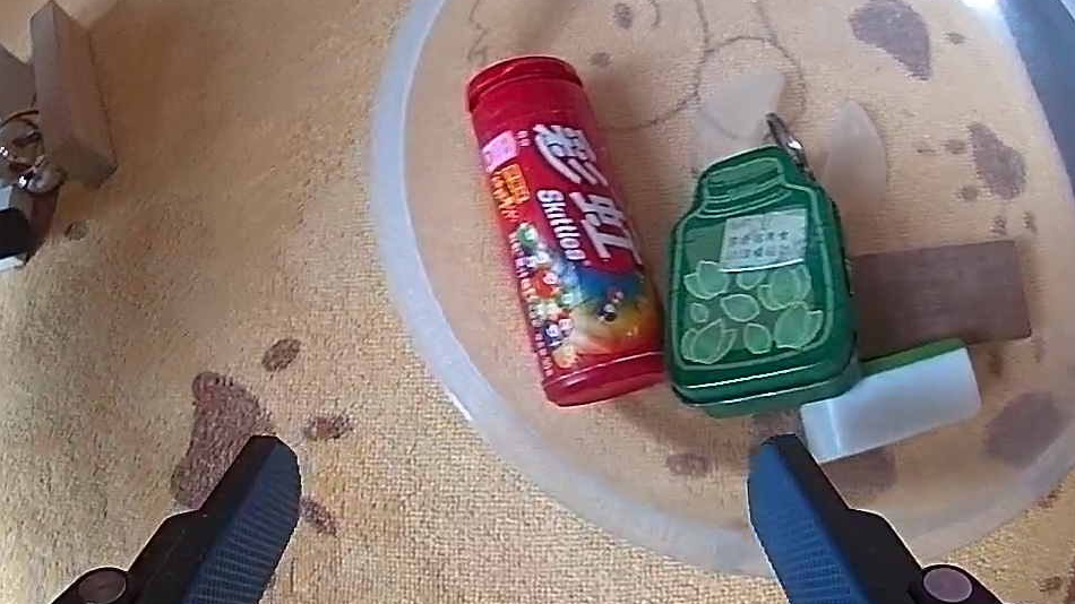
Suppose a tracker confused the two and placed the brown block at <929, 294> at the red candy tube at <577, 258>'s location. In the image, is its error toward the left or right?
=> left
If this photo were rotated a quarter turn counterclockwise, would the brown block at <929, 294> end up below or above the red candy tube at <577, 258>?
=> above
